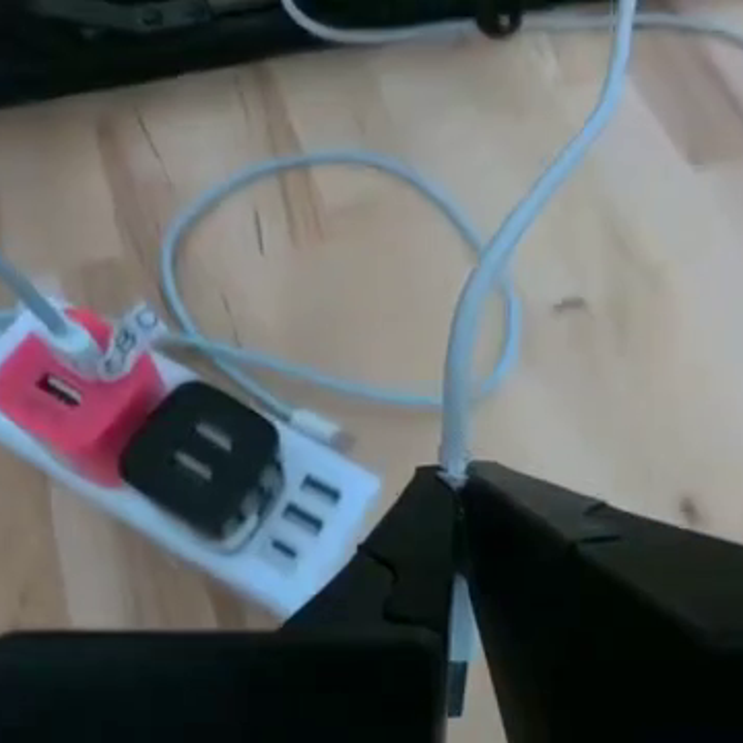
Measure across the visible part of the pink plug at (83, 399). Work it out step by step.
Physical size ≈ 3.7 cm
Edge pixels: (4, 361), (138, 426)
Size in the image = √((138 - 4)² + (426 - 361)²) = 149 px
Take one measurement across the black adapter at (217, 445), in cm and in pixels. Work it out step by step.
Physical size ≈ 3.1 cm
Edge pixels: (172, 513), (244, 405)
Size in the image = √((244 - 172)² + (513 - 405)²) = 130 px
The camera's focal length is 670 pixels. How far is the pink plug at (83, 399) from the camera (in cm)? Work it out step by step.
Distance from the camera = focal length × physical size / size in the image = 670 × 3.7 / 149 = 16.6 cm
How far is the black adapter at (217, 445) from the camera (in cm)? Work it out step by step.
Distance from the camera = focal length × physical size / size in the image = 670 × 3.1 / 130 = 16.0 cm
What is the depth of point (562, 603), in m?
0.065
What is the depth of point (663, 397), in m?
0.267
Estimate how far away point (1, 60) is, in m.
0.291
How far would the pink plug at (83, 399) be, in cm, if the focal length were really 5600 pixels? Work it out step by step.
Distance from the camera = focal length × physical size / size in the image = 5600 × 3.7 / 149 = 139.1 cm
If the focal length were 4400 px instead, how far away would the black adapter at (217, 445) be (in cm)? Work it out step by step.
Distance from the camera = focal length × physical size / size in the image = 4400 × 3.1 / 130 = 104.9 cm
